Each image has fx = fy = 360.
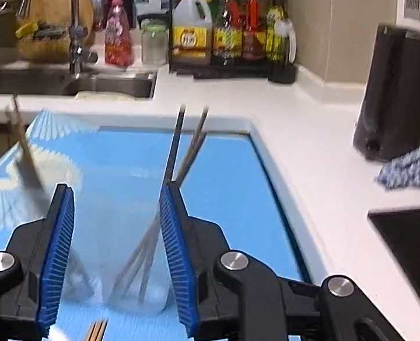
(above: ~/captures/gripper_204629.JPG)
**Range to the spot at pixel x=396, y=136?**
About 0.593 m

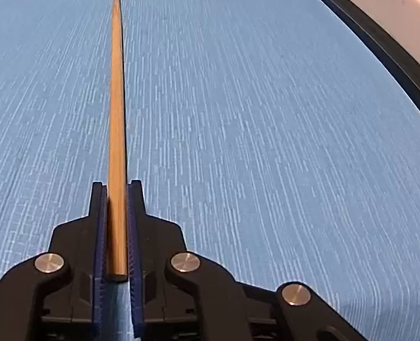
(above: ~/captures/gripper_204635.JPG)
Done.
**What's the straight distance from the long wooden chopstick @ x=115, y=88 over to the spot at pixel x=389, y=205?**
About 0.145 m

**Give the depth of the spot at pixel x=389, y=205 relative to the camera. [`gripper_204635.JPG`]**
About 0.145 m

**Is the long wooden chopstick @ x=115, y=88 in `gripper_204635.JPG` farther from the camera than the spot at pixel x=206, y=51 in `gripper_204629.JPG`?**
Nope

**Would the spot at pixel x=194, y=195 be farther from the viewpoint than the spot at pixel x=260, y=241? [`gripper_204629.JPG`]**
Yep

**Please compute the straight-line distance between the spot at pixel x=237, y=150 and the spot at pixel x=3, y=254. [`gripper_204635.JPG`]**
About 0.104 m

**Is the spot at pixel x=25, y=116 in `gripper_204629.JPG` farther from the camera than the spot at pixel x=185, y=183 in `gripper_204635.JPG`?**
Yep

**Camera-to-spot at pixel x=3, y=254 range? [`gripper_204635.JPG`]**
About 0.105 m

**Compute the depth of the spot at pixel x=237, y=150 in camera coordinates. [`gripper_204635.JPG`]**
About 0.158 m

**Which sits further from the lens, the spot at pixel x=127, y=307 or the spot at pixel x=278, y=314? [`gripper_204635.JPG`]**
The spot at pixel x=127, y=307

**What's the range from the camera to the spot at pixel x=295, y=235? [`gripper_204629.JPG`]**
About 0.493 m

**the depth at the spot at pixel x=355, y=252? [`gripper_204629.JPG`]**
About 0.408 m

